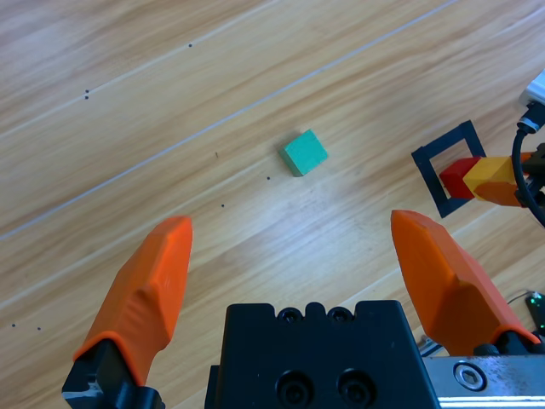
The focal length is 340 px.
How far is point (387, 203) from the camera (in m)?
0.45
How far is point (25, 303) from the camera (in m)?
0.39
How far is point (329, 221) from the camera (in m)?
0.44
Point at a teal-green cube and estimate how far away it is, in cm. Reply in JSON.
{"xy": [303, 153], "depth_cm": 39.1}
